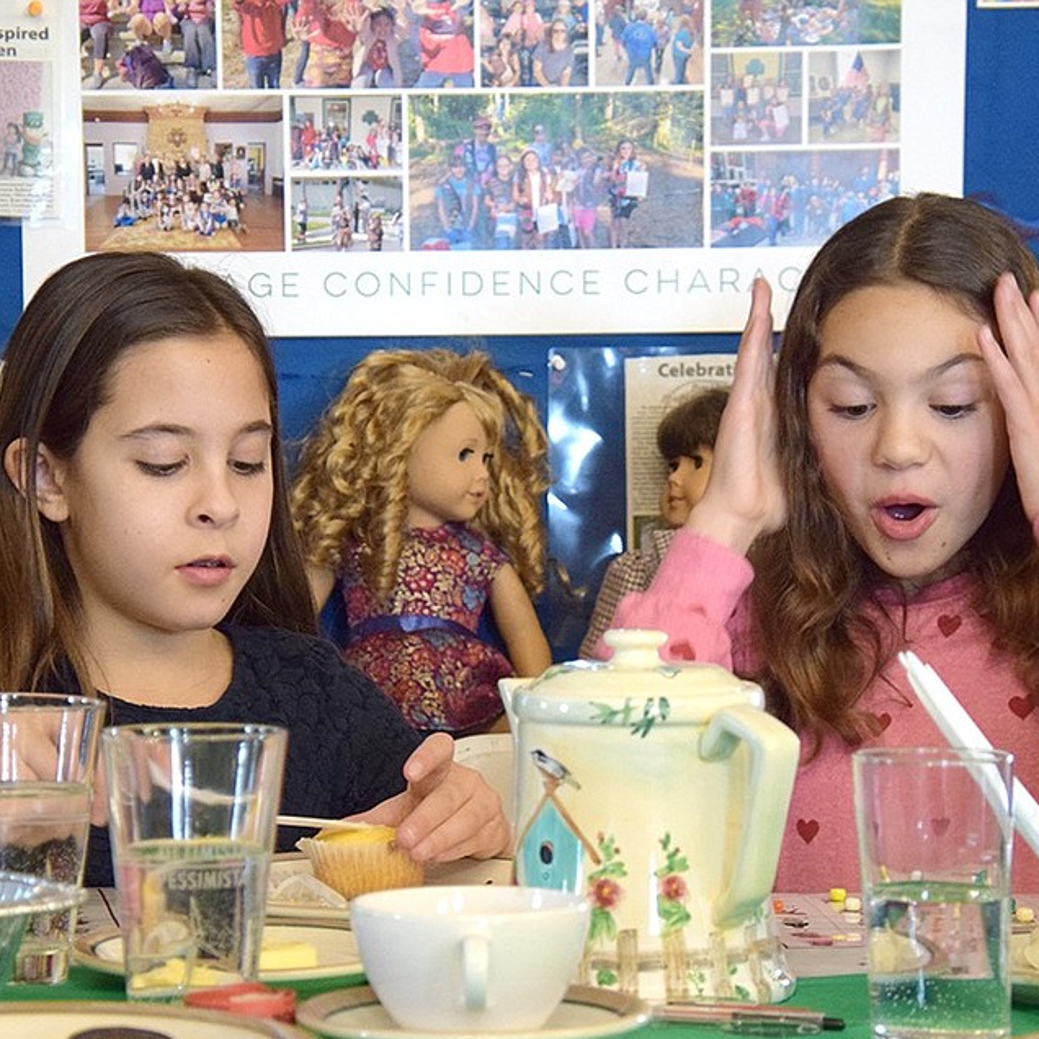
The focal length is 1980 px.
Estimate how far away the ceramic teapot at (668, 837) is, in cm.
91.2
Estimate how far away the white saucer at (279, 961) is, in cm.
101.4
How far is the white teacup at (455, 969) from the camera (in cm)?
77.7
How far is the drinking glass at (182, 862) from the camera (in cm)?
87.2
